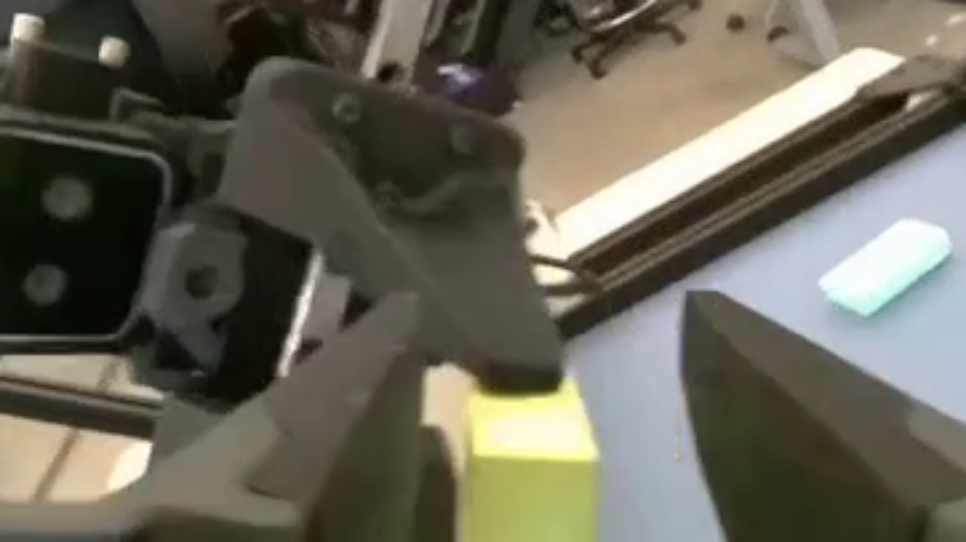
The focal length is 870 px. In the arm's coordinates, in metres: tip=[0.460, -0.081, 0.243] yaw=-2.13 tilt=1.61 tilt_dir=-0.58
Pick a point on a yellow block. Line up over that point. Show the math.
Yellow block: pixel (529, 476)
Spot straight below the gripper: (567, 358)
Gap right in the picture ≈ -0.009 m
Gap up in the picture ≈ -0.014 m
Picture right, in the arm's axes = (cos(yaw), sin(yaw)) = (cos(-2.13), sin(-2.13)) = (-0.531, -0.848)
Picture up, in the arm's axes = (-sin(yaw), cos(yaw)) = (0.848, -0.531)
Move = gap right * picture right + gap up * picture up = -0.009 * (-0.531, -0.848) + (-0.014) * (0.848, -0.531) = (-0.007, 0.015) m
Target = tip + move = (0.460, -0.081) + (-0.007, 0.015) = (0.453, -0.066) m
Distance to move = sqrt((-0.007)^2 + 0.015^2) = 0.017 m
Lined up before the move (within 0.02 m)? 0.017 < 0.02, so yes
